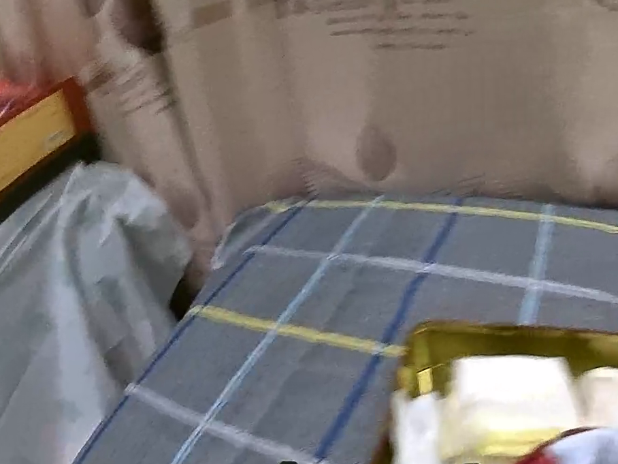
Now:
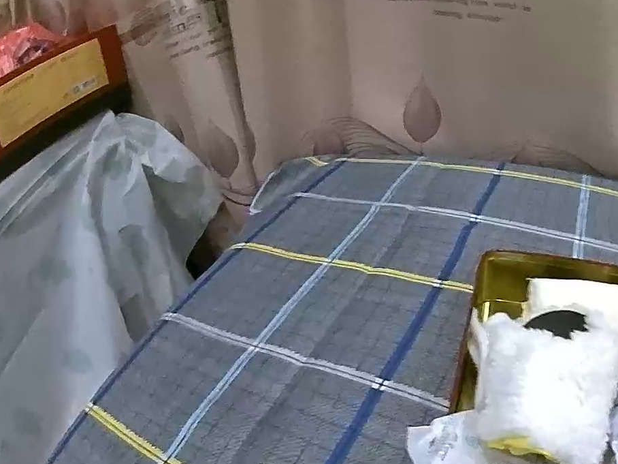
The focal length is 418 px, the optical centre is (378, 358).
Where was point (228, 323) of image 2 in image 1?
[183, 396]
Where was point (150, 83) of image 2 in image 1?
[114, 131]
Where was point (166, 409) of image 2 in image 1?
out of view
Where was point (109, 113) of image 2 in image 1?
[79, 164]
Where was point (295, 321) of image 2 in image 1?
[241, 396]
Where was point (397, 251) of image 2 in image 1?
[345, 312]
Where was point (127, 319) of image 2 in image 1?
[112, 367]
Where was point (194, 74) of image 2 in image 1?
[146, 131]
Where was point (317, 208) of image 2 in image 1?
[272, 263]
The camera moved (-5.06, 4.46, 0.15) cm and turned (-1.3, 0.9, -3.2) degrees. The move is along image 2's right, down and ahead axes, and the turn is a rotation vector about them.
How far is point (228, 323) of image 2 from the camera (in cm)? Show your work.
Match in image 1: (183, 396)
Lens distortion: too large to triangulate
Depth by eye: about 32.2 cm
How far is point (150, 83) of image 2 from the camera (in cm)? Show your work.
Match in image 1: (114, 131)
Lens distortion: too large to triangulate
Depth by eye: about 54.0 cm
